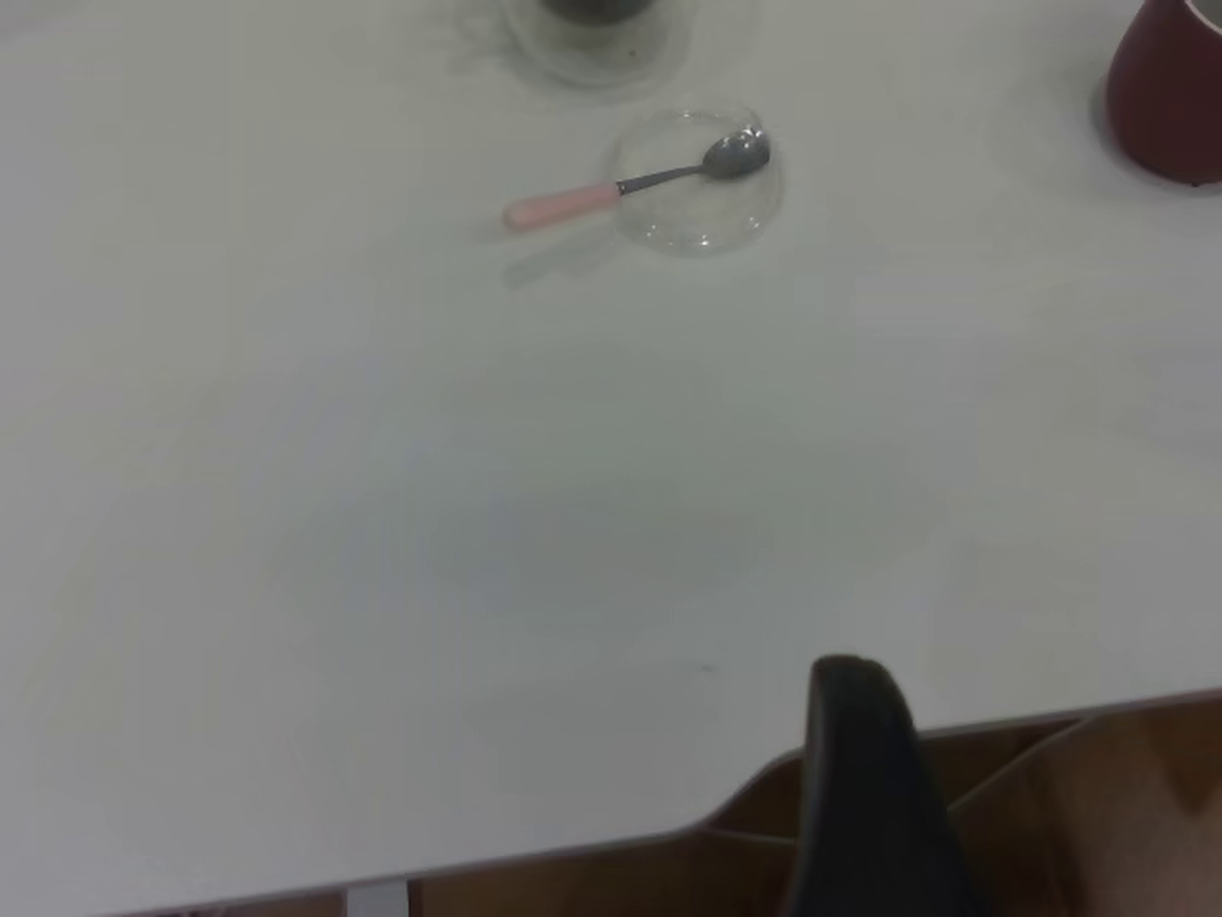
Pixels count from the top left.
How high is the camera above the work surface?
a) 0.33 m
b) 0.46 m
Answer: b)
